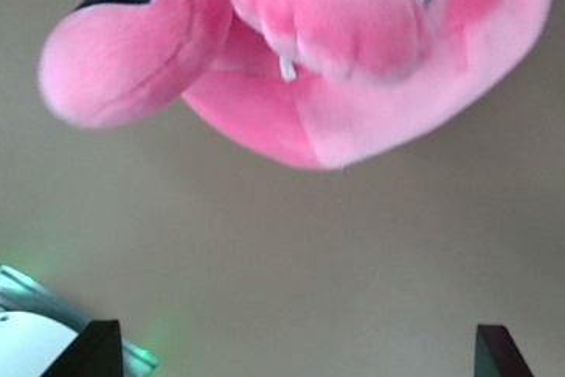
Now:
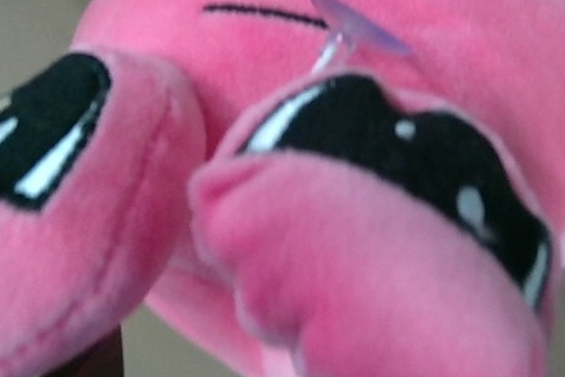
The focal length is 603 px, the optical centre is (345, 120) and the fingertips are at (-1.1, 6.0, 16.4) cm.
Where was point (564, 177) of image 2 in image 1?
out of view
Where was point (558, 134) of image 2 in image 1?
out of view
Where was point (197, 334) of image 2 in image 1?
[256, 133]
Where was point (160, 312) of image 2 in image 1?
[224, 126]
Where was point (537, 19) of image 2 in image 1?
out of view
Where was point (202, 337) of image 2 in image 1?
[260, 134]
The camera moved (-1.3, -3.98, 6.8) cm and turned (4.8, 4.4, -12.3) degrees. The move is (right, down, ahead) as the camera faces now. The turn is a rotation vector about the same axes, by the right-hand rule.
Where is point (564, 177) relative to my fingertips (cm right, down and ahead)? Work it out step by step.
Match in image 1: out of view, so can't triangulate
Depth ≈ 14.9 cm
Right of the camera = (x - centre x) · depth / focal length = (564 - 345) · 14.9 / 603 = 5.4 cm
Down from the camera = (y - centre y) · depth / focal length = (177 - 120) · 14.9 / 603 = 1.4 cm
Offset = (right, down, depth) - fingertips = (5.4, 1.4, 14.9) - (-1.1, 6.0, 16.4) = (6.5, -4.6, -1.5) cm
Would closing now pinch that exact spot? no
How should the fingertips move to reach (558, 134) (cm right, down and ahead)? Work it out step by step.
Match in image 1: out of view, so can't triangulate
Depth ≈ 14.6 cm
Right of the camera = (x - centre x) · depth / focal length = (558 - 345) · 14.6 / 603 = 5.2 cm
Down from the camera = (y - centre y) · depth / focal length = (134 - 120) · 14.6 / 603 = 0.3 cm
Offset = (right, down, depth) - fingertips = (5.2, 0.3, 14.6) - (-1.1, 6.0, 16.4) = (6.3, -5.7, -1.8) cm
Would closing now pinch that exact spot? no
